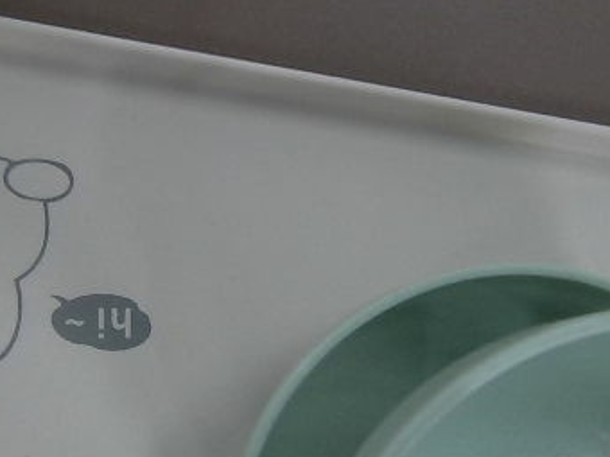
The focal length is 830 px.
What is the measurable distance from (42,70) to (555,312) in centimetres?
16.8

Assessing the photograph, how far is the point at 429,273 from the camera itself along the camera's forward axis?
252 mm

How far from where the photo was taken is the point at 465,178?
0.830 ft

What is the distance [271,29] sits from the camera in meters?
0.243

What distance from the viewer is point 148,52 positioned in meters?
0.234

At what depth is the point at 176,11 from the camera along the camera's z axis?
23.8 centimetres

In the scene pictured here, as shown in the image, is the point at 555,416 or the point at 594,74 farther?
the point at 594,74

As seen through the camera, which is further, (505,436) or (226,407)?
(226,407)

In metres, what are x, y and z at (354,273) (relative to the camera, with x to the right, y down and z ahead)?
(0.014, 0.013, 0.248)

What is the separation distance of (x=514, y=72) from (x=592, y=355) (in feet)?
0.328

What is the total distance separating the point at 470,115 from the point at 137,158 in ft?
0.323

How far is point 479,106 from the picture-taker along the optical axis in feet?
0.820

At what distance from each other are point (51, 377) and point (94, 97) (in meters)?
0.081

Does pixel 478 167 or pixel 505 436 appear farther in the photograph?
pixel 478 167

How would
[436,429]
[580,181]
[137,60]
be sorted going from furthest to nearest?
1. [580,181]
2. [137,60]
3. [436,429]

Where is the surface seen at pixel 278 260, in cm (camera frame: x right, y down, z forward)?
(-0.8, 0.9, 24.5)

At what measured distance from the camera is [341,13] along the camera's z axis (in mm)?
247

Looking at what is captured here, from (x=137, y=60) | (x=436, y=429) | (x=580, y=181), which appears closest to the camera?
(x=436, y=429)

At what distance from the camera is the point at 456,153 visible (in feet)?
0.828

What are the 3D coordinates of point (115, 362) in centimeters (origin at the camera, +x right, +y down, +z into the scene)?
(-5.5, 3.9, 23.7)

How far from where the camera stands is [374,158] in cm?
24.8

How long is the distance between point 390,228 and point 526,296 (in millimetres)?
47
